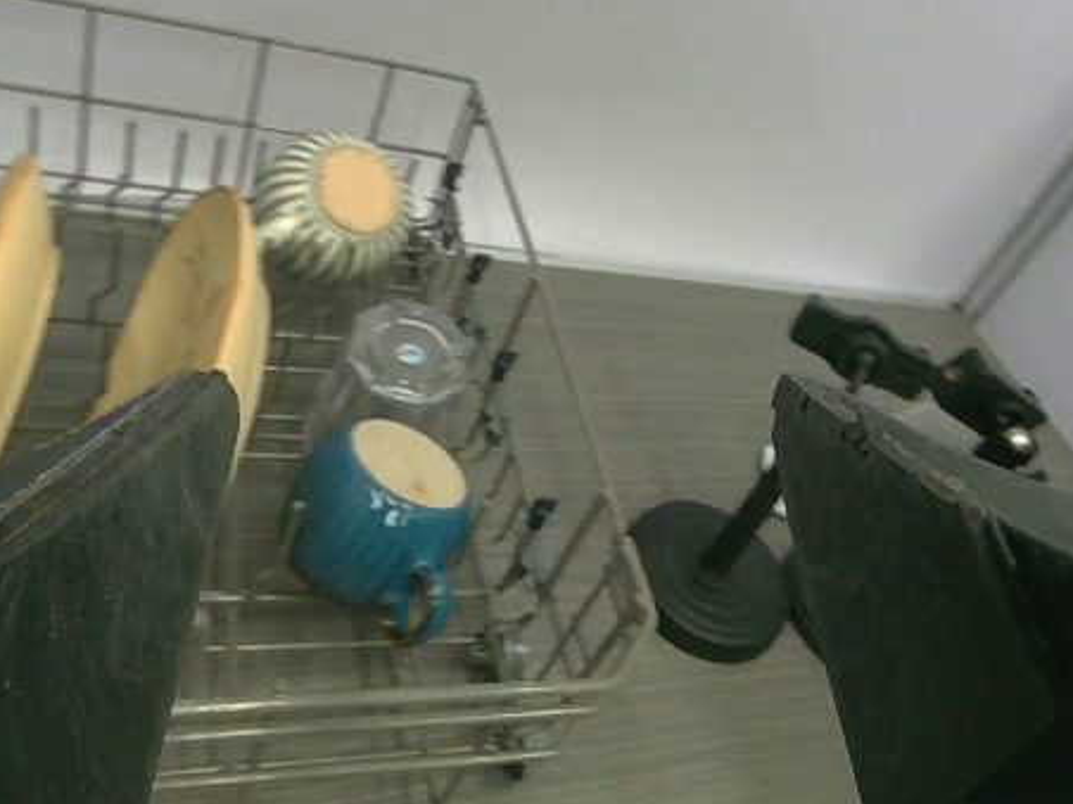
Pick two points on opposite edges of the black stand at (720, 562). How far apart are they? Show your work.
True size ≈ 10.3 cm
Edge pixels: (704, 505), (749, 657)
Apparent size = sqrt((749 - 704)^2 + (657 - 505)^2) = 159 px
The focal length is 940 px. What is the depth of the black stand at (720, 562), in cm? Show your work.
Depth = focal length * true size / apparent size = 940 * 10.3 / 159 = 60.9 cm
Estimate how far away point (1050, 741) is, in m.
0.075
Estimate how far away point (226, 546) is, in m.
0.502
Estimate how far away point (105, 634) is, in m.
0.103
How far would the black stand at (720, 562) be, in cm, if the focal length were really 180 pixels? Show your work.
Depth = focal length * true size / apparent size = 180 * 10.3 / 159 = 11.7 cm
